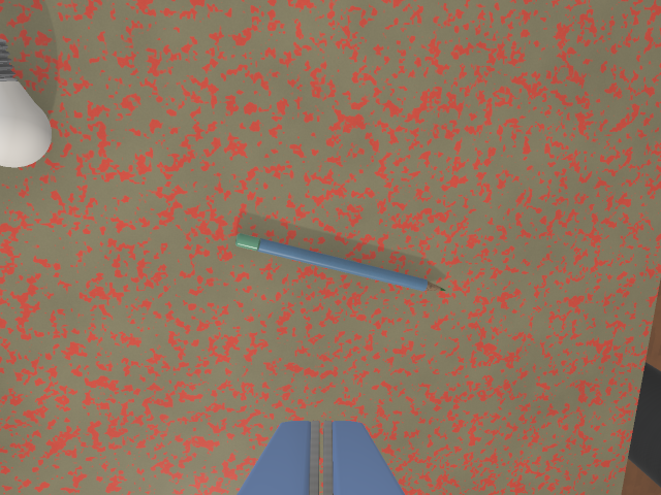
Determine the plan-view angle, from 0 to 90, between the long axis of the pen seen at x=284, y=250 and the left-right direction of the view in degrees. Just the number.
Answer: 17
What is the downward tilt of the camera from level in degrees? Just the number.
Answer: 72
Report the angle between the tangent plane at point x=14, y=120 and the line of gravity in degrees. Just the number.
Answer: 56
